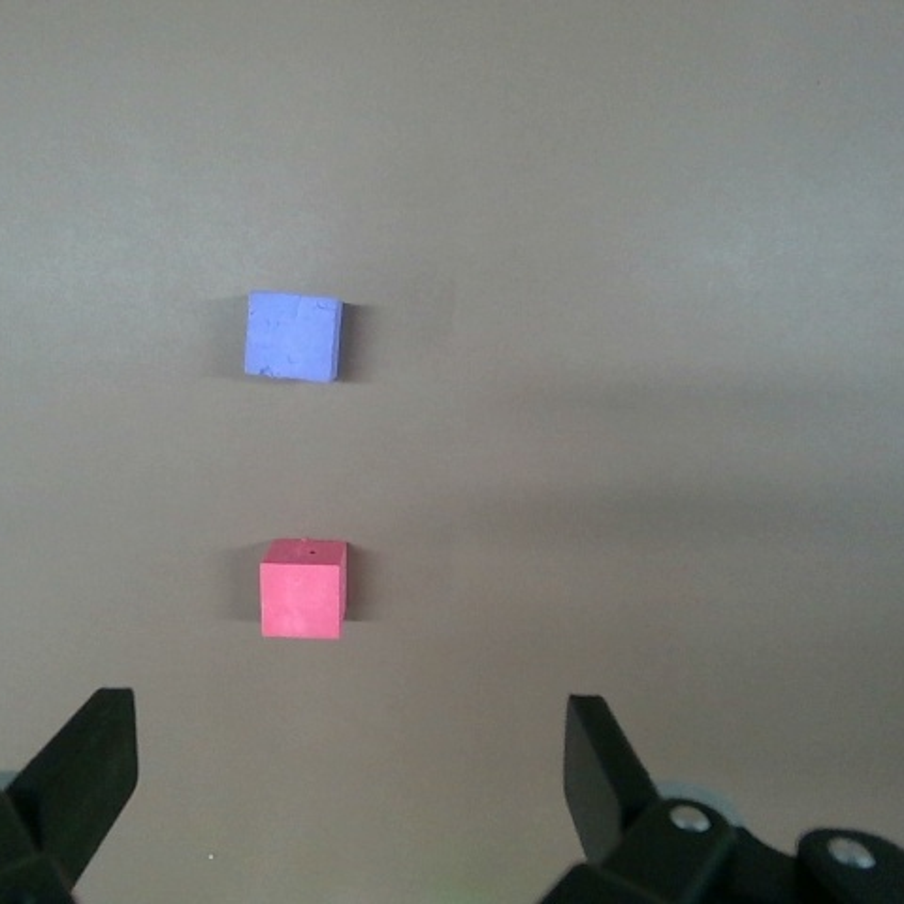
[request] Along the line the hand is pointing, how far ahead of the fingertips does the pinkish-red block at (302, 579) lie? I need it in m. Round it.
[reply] about 0.38 m
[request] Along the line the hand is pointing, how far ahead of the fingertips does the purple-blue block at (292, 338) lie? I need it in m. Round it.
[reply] about 0.36 m
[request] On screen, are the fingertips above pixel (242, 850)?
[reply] yes
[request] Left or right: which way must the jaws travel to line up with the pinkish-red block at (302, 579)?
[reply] left
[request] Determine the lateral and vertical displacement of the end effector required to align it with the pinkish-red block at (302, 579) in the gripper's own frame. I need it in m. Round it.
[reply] 0.06 m left and 0.06 m down
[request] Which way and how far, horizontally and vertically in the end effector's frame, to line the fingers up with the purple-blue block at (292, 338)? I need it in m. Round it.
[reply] 0.06 m left and 0.12 m up
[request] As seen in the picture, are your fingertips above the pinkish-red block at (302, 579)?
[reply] no
